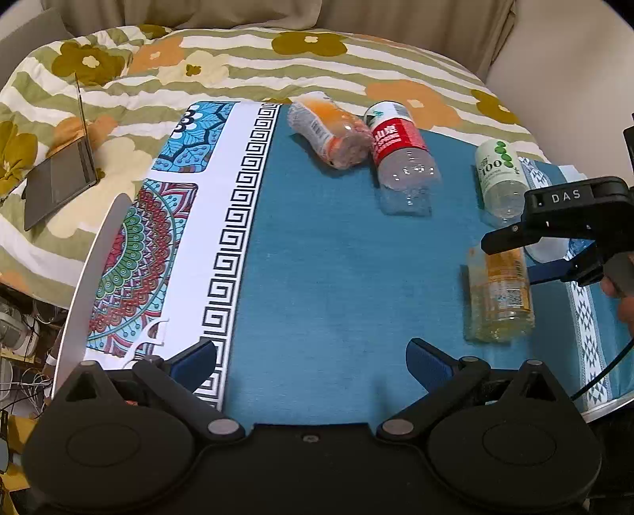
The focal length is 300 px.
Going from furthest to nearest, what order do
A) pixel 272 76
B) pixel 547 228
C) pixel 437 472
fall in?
pixel 272 76, pixel 547 228, pixel 437 472

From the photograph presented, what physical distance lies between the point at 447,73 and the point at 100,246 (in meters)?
1.215

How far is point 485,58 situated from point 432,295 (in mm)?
1477

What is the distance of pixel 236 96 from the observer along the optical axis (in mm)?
663

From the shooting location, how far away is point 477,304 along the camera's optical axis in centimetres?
22.8

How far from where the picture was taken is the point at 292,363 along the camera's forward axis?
217 millimetres

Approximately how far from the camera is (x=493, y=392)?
8.3 cm

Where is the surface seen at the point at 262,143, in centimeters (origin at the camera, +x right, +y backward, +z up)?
(-5.7, -31.5, 15.2)

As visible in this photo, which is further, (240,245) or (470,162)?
(470,162)

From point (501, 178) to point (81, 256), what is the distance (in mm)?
704

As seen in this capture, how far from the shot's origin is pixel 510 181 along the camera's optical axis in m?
0.259

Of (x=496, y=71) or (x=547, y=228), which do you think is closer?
(x=547, y=228)

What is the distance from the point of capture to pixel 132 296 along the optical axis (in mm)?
219

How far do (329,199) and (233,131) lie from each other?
6.03 inches

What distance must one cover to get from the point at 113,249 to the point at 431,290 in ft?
0.963

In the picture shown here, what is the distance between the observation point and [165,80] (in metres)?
0.671

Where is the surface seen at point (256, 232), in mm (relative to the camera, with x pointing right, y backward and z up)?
(-50, -262, 38)

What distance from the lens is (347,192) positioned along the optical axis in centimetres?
29.4

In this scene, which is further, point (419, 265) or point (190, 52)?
point (190, 52)

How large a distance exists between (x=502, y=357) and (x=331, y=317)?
0.568 feet

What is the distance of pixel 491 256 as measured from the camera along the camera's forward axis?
8.60 inches

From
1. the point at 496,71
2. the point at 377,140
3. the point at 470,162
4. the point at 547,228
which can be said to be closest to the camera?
the point at 547,228

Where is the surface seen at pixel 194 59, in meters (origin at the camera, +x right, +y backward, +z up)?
(-0.395, -0.746, 0.727)
